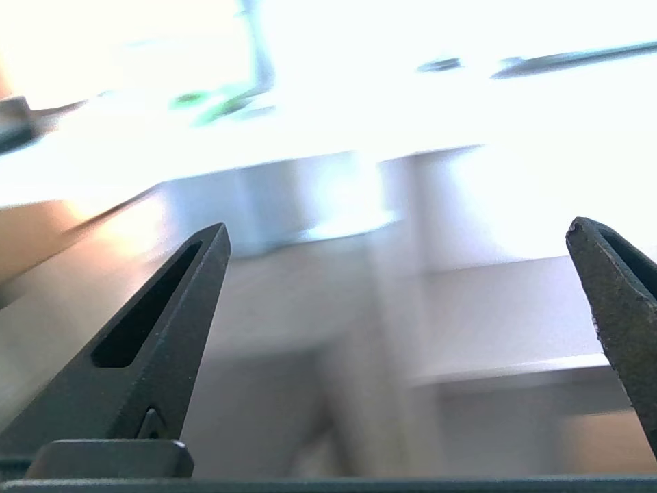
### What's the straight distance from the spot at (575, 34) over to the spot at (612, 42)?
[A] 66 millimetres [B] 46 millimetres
B

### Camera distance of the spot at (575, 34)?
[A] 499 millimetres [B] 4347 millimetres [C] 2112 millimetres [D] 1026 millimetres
A

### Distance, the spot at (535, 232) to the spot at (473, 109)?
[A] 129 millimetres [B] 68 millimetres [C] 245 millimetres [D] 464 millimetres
D

